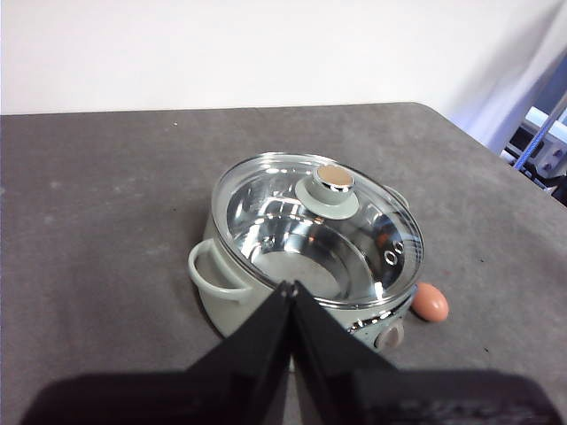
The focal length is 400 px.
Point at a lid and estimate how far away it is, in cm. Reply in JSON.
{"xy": [319, 231], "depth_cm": 55.3}
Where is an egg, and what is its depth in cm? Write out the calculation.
Position in the image: (429, 301)
Opposite edges: (426, 321), (436, 287)
Span in pixels = √((436 − 426)² + (321 − 287)²) = 35 px
True span ≈ 4.8 cm
Distance from the camera = focal length × true span / span in pixels = 400 × 4.8 / 35 = 54.9 cm
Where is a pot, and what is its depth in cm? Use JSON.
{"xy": [240, 310], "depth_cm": 38.4}
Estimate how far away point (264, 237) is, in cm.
54.4
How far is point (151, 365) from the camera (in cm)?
41.4
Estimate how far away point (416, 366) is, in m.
0.492
